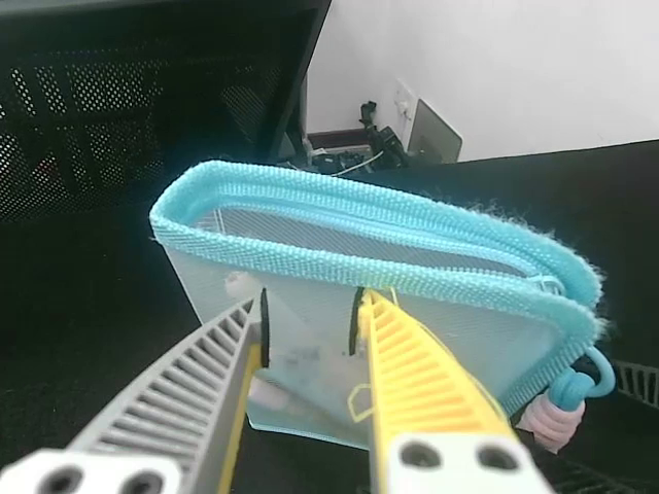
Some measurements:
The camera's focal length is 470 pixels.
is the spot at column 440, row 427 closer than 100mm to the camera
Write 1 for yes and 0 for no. 1
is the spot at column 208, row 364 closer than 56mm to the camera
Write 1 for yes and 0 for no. 0
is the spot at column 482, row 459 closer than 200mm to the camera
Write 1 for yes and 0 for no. 1
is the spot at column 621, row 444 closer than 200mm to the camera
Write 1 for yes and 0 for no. 0
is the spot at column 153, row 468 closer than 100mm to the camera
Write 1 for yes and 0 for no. 1
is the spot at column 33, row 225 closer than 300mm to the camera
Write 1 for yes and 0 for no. 0
